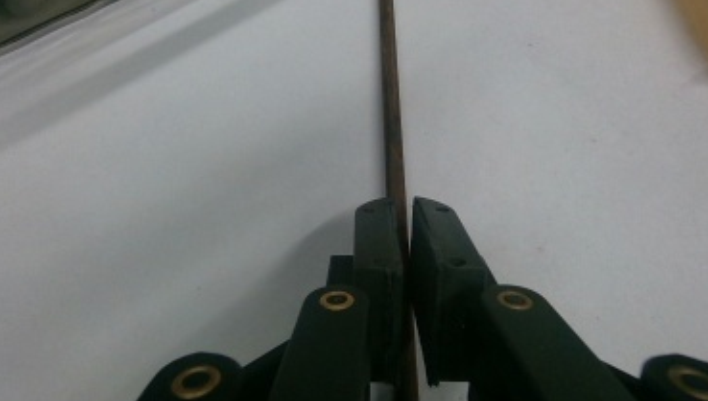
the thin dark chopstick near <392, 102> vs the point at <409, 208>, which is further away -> The thin dark chopstick near <392, 102> is the more distant one.
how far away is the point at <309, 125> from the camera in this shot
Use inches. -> Its depth is about 5.0 inches.
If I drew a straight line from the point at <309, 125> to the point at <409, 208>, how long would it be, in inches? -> My estimate is 1.7 inches.
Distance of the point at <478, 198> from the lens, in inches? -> Looks like 4.8 inches.
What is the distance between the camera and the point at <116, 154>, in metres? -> 0.122 metres or so.
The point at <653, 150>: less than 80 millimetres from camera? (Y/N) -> N
